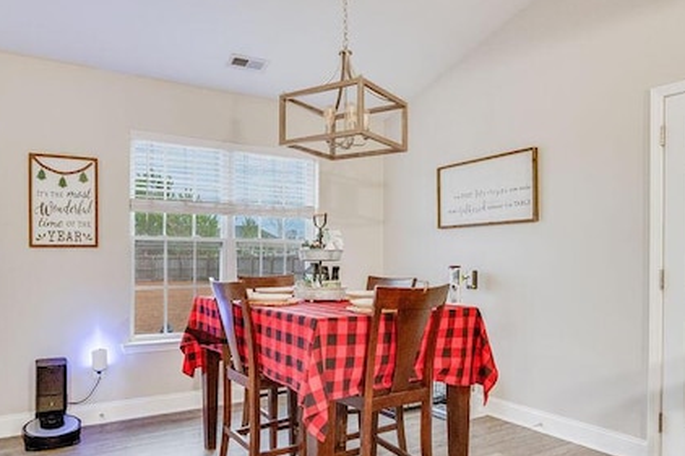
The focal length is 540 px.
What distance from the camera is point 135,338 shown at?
12.7 feet

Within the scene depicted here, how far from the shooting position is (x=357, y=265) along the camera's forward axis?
4944 mm

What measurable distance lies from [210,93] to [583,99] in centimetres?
267

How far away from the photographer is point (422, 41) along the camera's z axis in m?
4.11

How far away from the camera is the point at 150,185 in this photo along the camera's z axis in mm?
3975

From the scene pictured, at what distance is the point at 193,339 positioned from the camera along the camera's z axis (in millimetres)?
3217

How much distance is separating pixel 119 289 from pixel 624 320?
3311mm

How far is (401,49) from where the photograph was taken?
4.16m

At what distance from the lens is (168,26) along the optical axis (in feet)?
11.5

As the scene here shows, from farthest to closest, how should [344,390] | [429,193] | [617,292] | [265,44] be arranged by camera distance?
[429,193], [265,44], [617,292], [344,390]

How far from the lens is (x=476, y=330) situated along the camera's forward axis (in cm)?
262

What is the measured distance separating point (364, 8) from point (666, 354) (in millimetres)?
2769

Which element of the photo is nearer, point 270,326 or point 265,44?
point 270,326

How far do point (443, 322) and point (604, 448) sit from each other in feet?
5.25

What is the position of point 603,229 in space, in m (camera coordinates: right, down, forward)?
(1.58, 0.02, 3.36)

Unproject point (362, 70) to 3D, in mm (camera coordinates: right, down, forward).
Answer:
(151, -1229, 4334)

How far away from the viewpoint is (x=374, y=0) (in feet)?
11.8

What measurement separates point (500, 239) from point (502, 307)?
0.50 m

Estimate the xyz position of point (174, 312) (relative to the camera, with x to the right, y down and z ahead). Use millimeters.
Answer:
(-1290, 649, 4049)

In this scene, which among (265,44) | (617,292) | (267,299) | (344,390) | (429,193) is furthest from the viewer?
(429,193)

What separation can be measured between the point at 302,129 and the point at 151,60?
1.43 m

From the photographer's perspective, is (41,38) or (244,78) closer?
(41,38)

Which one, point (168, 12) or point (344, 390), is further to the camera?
point (168, 12)
